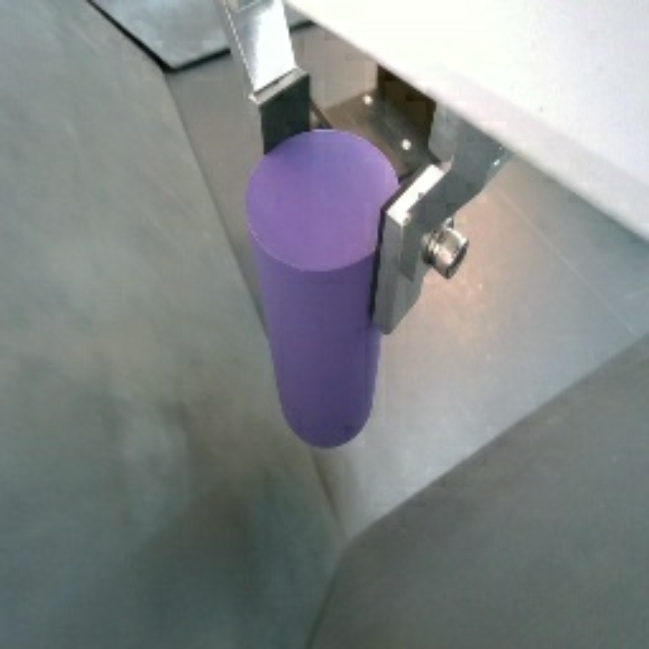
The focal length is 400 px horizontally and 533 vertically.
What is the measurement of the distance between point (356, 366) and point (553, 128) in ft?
0.318

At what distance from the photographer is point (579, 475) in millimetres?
193

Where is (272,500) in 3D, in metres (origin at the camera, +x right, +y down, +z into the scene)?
(-0.024, 0.071, 0.213)

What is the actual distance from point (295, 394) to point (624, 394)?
0.206m

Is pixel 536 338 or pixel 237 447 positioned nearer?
pixel 237 447

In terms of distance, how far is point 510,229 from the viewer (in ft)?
1.157

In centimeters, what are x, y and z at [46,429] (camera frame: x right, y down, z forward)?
(-11.0, 3.2, 15.9)

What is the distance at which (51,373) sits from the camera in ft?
0.571

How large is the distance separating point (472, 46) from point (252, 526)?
0.180m

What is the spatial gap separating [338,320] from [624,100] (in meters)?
0.084

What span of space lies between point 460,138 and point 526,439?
192 mm

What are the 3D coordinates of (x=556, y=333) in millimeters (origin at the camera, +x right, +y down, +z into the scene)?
(182, 5, 298)

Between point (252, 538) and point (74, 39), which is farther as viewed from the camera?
point (74, 39)

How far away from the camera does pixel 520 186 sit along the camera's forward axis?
14.90 inches

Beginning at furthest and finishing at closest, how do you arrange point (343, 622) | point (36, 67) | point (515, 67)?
point (36, 67) > point (343, 622) > point (515, 67)

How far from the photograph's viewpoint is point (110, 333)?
208 mm

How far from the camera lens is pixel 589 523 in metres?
0.166

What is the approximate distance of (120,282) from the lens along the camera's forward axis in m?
0.234

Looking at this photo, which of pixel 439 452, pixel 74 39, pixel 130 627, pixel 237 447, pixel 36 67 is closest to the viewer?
pixel 130 627

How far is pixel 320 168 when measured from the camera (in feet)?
0.431

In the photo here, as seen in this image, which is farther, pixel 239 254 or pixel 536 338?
pixel 239 254

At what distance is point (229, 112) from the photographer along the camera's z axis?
47.1 cm

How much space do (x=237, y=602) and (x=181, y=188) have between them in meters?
0.272
